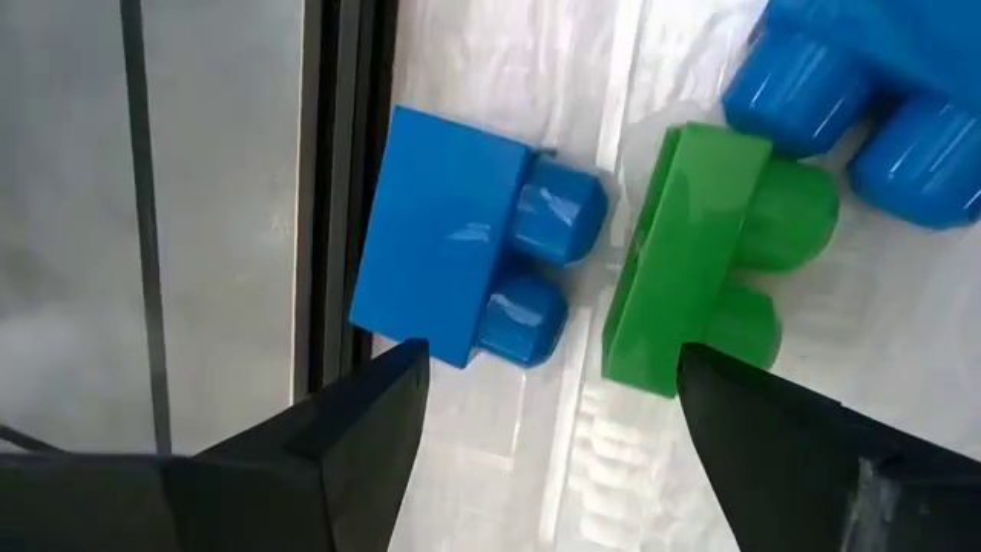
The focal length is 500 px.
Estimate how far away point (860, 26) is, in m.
0.092
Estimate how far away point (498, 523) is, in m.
0.183
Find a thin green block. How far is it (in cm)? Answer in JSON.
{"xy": [741, 206], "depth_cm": 10.4}
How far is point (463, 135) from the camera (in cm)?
12.2
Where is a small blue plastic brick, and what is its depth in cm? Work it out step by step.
Position in the image: (485, 209)
Opposite edges: (441, 358), (507, 138)
Span in pixels = √((507 − 441)² + (358 − 138)²) = 230 px
Actual span ≈ 6.1 cm
Distance from the camera = focal length × actual span / span in pixels = 500 × 6.1 / 230 = 13.3 cm
